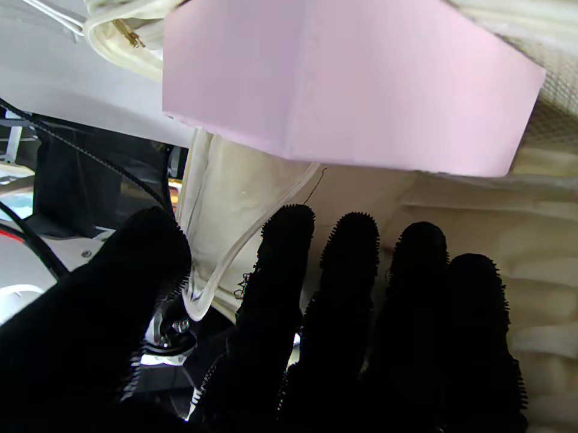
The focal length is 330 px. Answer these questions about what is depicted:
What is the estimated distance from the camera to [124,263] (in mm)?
73

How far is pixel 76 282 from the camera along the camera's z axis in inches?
2.66

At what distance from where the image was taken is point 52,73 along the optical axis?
0.484 metres

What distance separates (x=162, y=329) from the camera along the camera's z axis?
0.214m

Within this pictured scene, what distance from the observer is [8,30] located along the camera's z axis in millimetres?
396

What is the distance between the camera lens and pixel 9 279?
0.243m

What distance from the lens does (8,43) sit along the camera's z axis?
426 mm

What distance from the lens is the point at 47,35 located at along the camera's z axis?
1.247ft

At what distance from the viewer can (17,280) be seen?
244mm
